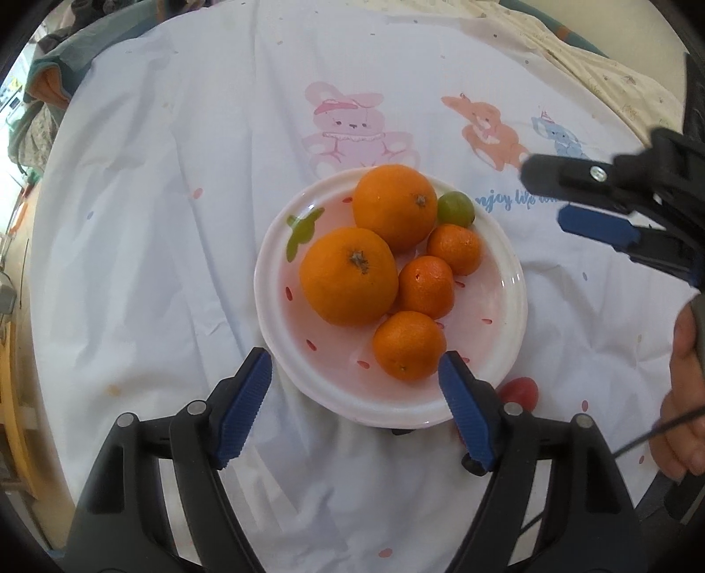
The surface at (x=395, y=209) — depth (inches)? The surface at (x=395, y=209) sits about 6.7 inches away.
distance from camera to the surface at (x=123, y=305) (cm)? It's about 14.5 centimeters away.
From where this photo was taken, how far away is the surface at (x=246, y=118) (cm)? 22.8 centimeters or so.
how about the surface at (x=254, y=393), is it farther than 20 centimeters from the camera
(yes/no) No
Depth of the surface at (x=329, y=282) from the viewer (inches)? The surface at (x=329, y=282) sits about 5.8 inches away.
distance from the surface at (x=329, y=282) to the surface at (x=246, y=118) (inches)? 8.3 inches or so.
